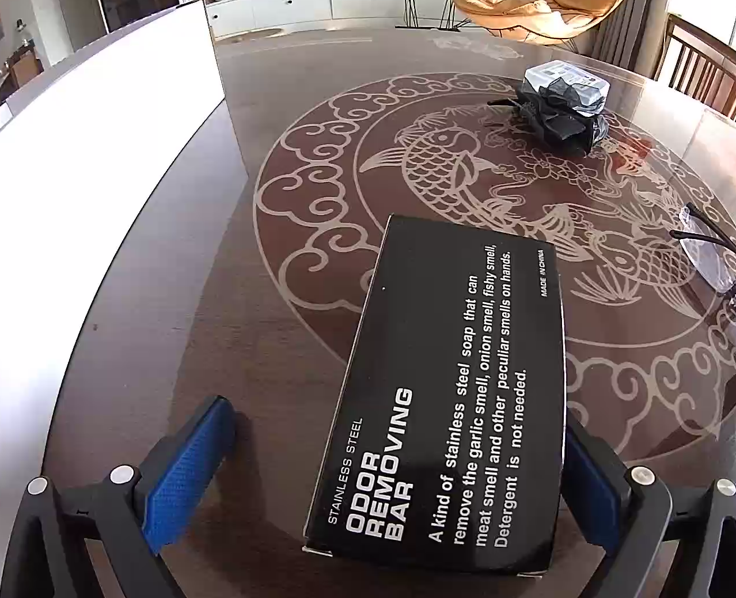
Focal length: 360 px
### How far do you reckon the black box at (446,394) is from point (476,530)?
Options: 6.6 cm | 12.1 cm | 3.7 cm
3.7 cm

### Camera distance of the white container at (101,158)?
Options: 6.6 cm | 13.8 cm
13.8 cm

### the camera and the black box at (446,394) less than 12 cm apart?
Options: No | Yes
Yes

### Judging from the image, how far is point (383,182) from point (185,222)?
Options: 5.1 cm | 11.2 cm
11.2 cm

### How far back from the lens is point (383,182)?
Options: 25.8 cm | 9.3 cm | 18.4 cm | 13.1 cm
18.4 cm

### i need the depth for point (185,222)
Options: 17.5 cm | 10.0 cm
17.5 cm

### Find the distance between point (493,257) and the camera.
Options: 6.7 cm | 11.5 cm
11.5 cm

